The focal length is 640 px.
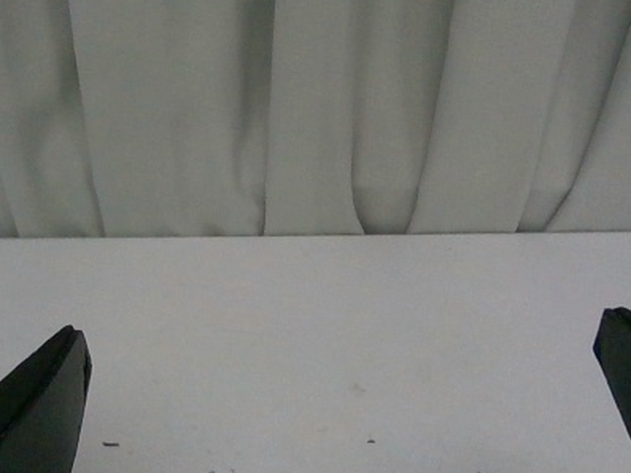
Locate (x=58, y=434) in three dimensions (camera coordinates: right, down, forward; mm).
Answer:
(-36, 27, 87)

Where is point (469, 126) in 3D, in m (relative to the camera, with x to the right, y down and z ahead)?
(0.115, -0.084, 0.482)

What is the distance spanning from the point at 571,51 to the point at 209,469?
1.229 feet

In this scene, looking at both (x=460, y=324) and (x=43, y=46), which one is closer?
(x=43, y=46)

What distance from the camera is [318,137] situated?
1.579ft

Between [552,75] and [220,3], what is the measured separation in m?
0.239

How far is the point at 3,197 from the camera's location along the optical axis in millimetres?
511

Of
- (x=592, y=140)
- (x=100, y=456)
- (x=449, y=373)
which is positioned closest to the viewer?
(x=100, y=456)

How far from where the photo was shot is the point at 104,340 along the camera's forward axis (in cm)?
45.7

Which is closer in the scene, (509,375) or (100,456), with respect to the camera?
(100,456)

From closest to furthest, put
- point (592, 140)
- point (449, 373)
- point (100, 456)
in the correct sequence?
point (100, 456) → point (449, 373) → point (592, 140)

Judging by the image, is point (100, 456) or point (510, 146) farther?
point (510, 146)

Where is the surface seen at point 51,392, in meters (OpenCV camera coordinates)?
(-0.036, 0.021, 0.084)

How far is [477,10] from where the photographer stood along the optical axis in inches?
16.56

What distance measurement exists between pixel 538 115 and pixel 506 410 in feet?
0.696

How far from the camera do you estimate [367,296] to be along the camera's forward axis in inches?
20.24

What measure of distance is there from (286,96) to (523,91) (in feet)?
0.560

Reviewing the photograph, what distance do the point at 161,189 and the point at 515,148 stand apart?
0.282m

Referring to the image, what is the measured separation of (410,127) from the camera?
0.497 m

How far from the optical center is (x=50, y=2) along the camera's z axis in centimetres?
40.8

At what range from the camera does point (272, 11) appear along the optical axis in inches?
16.93

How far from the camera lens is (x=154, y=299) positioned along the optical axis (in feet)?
1.631
